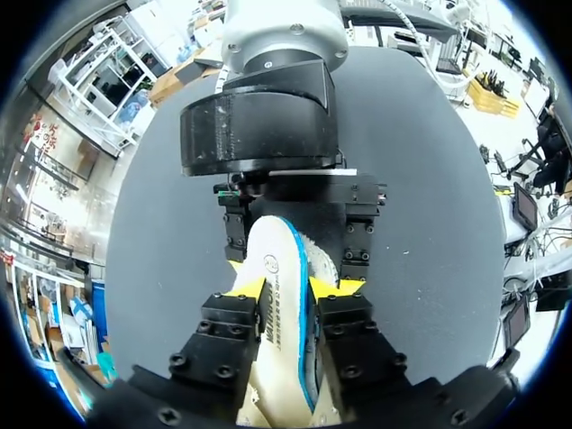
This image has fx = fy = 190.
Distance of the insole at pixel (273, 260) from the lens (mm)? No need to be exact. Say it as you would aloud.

One hundred twenty millimetres

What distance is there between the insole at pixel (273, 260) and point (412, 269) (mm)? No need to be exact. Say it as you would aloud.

One hundred twenty-nine millimetres

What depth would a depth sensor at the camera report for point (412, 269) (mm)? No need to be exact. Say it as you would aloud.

One hundred forty-four millimetres

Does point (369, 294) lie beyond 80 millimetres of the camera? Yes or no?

Yes

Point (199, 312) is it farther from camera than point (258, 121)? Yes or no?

Yes

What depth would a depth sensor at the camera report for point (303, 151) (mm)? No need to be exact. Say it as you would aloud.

Sixty millimetres

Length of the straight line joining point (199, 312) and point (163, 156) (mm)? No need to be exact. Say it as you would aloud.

Two hundred eighty-three millimetres

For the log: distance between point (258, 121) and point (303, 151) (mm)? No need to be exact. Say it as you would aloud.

Eighteen millimetres

